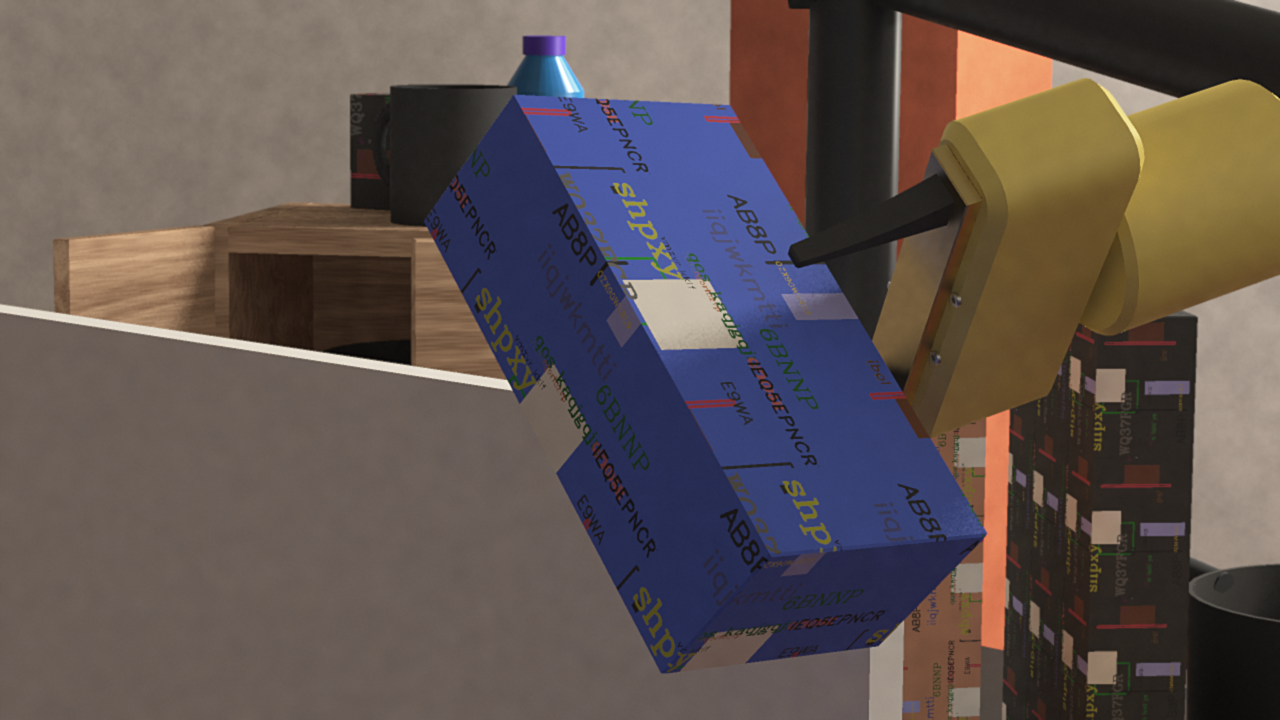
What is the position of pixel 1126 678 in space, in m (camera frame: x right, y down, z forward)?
(0.279, 0.183, 1.677)

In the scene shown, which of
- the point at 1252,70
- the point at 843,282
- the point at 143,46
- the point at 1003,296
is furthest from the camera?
the point at 143,46

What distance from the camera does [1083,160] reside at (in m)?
0.903

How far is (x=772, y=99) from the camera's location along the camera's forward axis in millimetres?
3111

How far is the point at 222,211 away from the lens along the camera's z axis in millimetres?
5160

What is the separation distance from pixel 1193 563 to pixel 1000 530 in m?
1.156

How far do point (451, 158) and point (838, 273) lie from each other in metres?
0.710

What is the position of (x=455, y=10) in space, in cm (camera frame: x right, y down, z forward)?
(-31.9, -60.5, 506.9)

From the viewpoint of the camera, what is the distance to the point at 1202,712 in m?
1.805

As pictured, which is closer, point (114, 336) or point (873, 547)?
point (873, 547)

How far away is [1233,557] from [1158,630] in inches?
135.73

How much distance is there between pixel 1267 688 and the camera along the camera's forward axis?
1.754 meters

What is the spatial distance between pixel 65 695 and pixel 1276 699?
72.0cm

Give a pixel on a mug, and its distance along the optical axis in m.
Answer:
(430, 140), 1.948 m

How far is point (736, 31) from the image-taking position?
3.139 meters

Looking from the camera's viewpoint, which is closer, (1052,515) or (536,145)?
(536,145)

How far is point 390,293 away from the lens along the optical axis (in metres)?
2.146

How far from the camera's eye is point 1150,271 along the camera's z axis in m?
0.951
